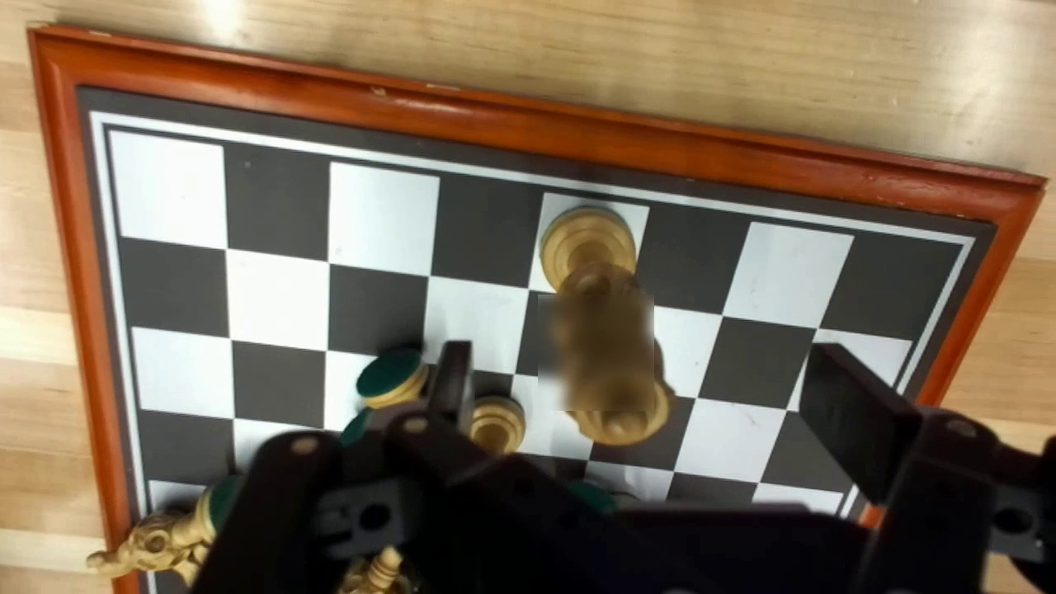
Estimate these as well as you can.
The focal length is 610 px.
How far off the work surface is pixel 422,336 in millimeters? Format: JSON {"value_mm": 18}
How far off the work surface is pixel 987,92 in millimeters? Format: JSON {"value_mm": 0}
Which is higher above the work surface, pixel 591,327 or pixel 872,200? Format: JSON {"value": "pixel 591,327"}
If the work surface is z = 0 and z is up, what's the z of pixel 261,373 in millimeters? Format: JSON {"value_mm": 17}
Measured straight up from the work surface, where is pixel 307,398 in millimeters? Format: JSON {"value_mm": 17}
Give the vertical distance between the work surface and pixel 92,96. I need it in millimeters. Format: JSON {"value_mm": 17}
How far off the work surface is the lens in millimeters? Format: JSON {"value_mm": 242}
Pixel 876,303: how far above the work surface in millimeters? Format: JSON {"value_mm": 18}
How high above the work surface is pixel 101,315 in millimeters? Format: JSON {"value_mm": 16}
